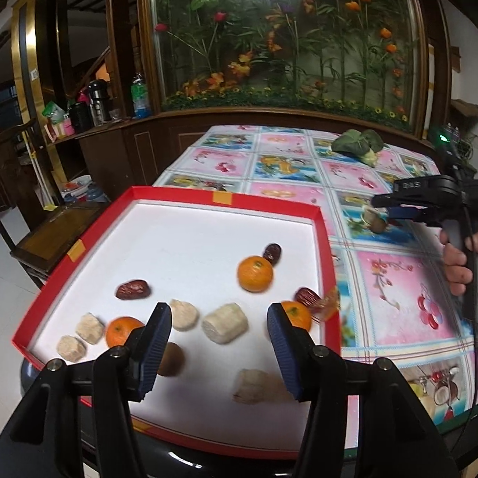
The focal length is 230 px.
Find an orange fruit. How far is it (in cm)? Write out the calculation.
Pixel: (255, 271)
Opposite edges: (236, 274), (273, 274)
Size in the image = 273 - 236 = 37 px
Actual size ≈ 3.1 cm
Depth = focal length * actual size / size in the image = 230 * 3.1 / 37 = 19.3 cm
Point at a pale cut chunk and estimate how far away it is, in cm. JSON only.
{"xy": [226, 322], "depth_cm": 15.7}
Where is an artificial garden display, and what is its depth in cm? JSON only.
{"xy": [269, 62], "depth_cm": 97.6}
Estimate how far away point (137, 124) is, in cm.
124.7
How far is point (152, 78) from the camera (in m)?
1.089
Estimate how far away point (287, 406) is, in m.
0.126
